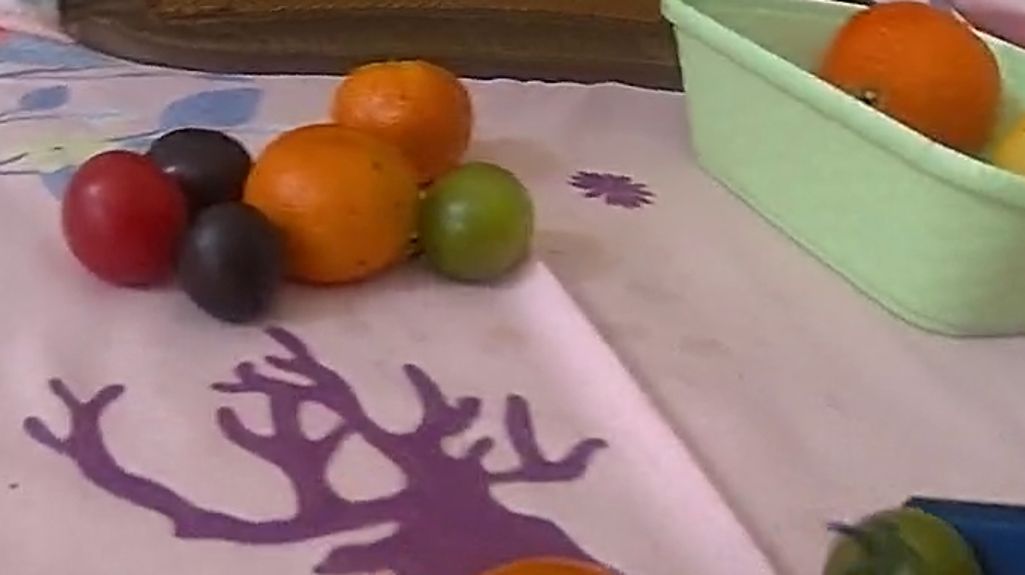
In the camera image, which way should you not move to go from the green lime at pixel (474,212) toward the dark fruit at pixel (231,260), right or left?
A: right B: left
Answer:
A
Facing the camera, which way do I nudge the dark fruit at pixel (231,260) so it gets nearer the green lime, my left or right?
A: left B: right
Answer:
A
